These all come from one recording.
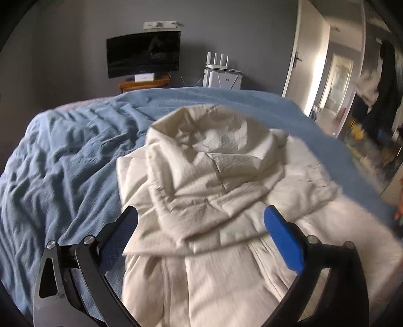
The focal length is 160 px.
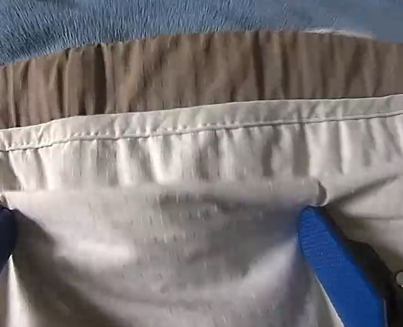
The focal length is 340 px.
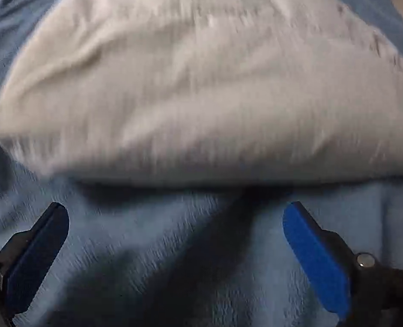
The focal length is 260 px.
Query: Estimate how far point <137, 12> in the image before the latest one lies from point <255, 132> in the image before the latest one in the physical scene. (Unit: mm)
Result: approx. 153mm
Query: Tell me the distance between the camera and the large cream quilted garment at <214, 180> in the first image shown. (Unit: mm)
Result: approx. 230mm
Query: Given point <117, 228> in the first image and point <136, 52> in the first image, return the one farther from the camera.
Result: point <136, 52> in the first image
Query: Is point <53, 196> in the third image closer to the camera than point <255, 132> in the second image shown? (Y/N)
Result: N
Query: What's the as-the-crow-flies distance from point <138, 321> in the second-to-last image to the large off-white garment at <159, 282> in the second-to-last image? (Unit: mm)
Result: approx. 17mm
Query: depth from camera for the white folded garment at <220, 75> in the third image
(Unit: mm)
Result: approx. 159mm
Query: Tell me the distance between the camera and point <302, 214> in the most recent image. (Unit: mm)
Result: approx. 109mm
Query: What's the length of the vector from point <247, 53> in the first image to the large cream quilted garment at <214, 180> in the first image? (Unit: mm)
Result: approx. 1760mm
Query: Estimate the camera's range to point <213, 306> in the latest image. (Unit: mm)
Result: approx. 156mm
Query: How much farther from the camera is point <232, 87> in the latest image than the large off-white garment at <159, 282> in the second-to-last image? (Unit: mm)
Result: 51mm
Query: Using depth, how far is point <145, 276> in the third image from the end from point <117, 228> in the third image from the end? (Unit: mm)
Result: approx. 126mm
